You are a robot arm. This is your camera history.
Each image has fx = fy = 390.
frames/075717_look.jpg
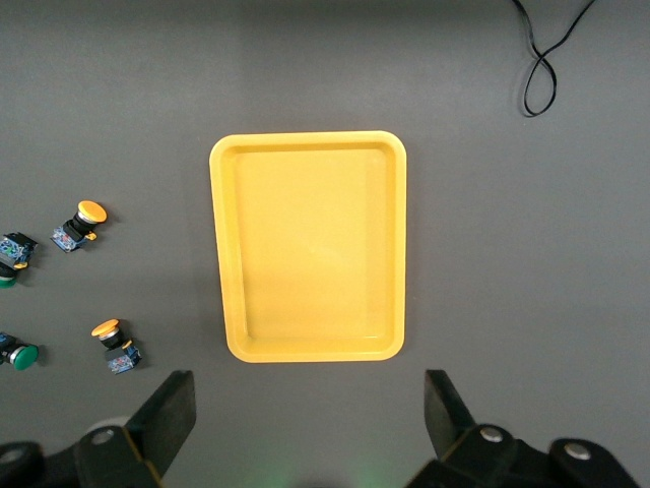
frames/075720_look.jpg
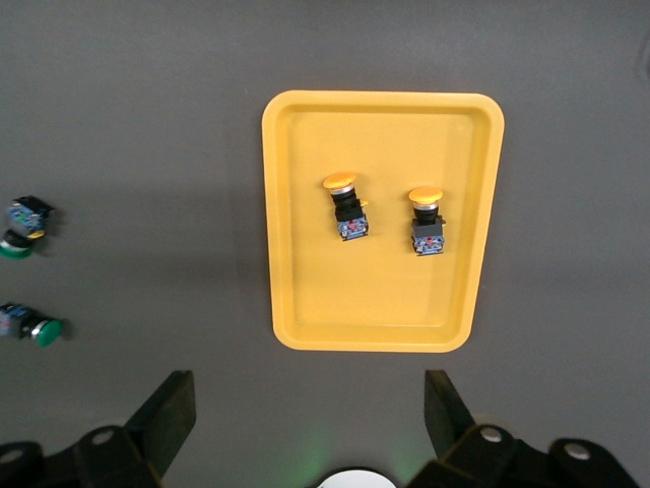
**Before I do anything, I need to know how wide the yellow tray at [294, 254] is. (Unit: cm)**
26.7

